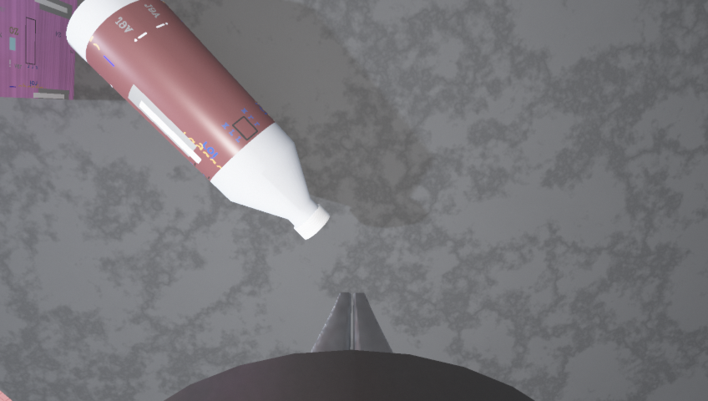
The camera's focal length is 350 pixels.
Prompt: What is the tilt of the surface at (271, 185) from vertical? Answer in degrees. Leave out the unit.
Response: 61

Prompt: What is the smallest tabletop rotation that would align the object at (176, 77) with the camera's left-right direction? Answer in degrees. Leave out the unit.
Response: 49

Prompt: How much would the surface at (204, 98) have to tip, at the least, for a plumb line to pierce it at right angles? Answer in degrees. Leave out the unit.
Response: 25

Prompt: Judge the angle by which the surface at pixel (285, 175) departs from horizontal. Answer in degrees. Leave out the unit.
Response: 44

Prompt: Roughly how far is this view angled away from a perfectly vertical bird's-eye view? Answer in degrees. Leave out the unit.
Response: 15

